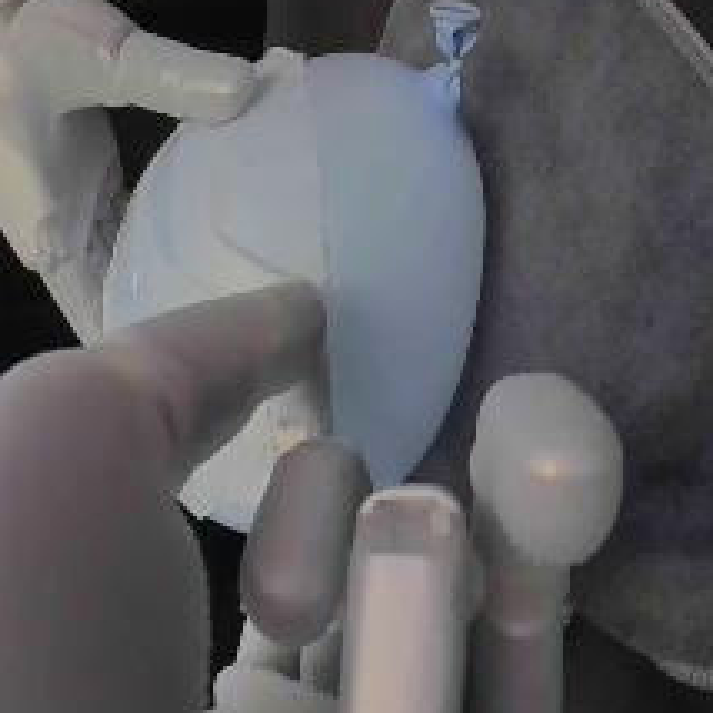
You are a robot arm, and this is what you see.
Looking through the camera, the surface at (114, 88) is about 16.0 centimetres away.
The camera is separated from the surface at (378, 211) by 14.4 centimetres.
The camera sees the surface at (471, 201) at a depth of 16.2 centimetres.
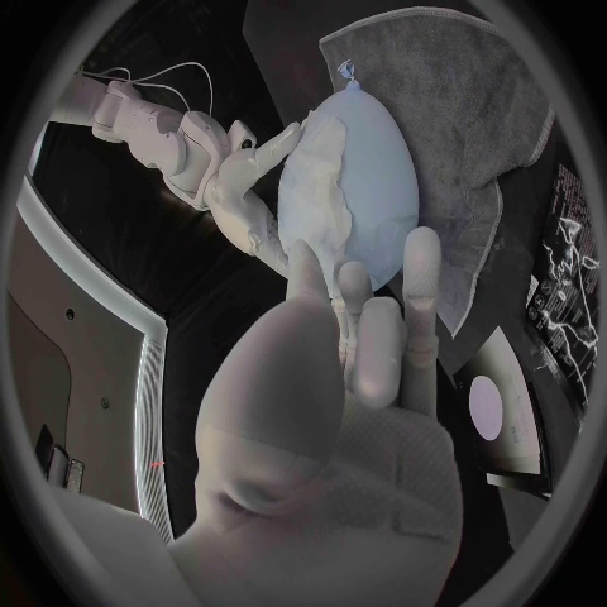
Looking through the camera, the surface at (242, 214) is about 22.1 centimetres away.
The camera is separated from the surface at (183, 288) by 113.7 centimetres.
The camera sees the surface at (186, 315) at a depth of 110.6 centimetres.
